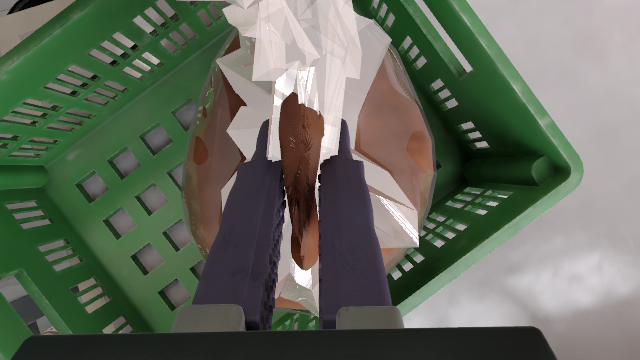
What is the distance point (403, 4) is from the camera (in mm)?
327

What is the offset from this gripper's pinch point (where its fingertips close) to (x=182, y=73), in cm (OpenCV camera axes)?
(-13.9, -9.4, 25.5)

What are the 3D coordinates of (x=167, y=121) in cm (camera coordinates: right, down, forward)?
(-16.1, -6.2, 42.4)

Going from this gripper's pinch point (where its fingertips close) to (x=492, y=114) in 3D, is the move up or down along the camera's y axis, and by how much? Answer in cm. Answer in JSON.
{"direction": "up", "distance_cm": 3.3}

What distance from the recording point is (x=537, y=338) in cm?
6.0

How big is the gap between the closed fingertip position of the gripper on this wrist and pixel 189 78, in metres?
0.300

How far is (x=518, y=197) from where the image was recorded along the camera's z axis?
0.967 feet

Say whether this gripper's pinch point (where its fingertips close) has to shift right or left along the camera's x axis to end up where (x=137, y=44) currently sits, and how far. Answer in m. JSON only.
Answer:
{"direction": "left", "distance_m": 0.148}

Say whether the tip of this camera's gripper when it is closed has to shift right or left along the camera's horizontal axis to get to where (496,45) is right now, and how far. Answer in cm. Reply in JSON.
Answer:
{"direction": "right", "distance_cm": 12.3}

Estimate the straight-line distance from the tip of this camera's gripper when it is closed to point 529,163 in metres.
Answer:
0.203

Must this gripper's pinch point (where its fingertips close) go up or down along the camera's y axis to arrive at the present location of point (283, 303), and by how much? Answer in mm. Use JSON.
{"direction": "down", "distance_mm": 78}

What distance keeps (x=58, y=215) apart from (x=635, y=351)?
640 millimetres

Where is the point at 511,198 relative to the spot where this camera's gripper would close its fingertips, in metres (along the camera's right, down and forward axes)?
(0.150, 0.032, 0.135)

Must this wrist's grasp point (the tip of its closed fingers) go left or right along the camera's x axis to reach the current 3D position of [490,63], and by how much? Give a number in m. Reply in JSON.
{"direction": "right", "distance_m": 0.121}

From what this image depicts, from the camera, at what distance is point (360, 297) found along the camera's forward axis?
0.081 m

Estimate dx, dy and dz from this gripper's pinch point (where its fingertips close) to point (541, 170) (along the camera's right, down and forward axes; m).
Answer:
(0.165, 0.012, 0.120)

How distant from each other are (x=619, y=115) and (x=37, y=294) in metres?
0.594

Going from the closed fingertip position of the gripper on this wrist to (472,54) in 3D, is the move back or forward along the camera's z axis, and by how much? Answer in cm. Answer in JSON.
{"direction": "forward", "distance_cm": 11.6}

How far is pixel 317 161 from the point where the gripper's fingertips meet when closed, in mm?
47
